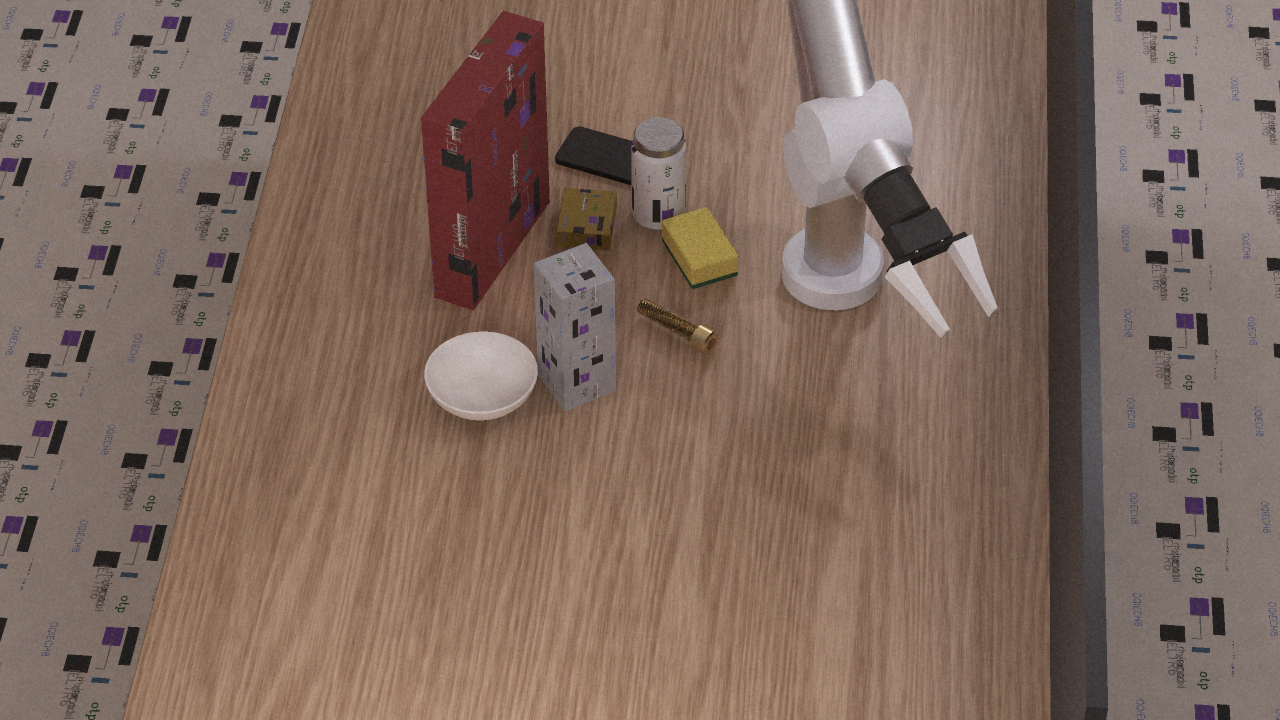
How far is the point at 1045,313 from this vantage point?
3511 mm

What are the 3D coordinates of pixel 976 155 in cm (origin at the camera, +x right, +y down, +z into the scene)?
(42.1, -25.6, 370.4)

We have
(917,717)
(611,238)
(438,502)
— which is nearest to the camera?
(917,717)

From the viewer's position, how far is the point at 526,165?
353.0cm

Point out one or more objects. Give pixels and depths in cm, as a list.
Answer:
- box (486, 159): 340.3 cm

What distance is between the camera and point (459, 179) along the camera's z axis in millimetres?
3367

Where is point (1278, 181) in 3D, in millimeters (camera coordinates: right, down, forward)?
(1034, -289, 4789)

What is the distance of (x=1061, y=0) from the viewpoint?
3630 mm

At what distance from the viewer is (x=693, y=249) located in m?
3.538

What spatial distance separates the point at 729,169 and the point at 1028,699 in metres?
0.878

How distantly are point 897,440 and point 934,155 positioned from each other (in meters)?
0.488

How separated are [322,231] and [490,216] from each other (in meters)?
0.255

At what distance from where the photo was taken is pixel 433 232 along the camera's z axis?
345.0 centimetres

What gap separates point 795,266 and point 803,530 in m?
0.384

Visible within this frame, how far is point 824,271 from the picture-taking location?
3502mm

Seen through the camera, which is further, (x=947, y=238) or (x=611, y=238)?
(x=611, y=238)

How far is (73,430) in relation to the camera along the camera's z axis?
4.417 m

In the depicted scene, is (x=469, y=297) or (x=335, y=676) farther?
(x=469, y=297)
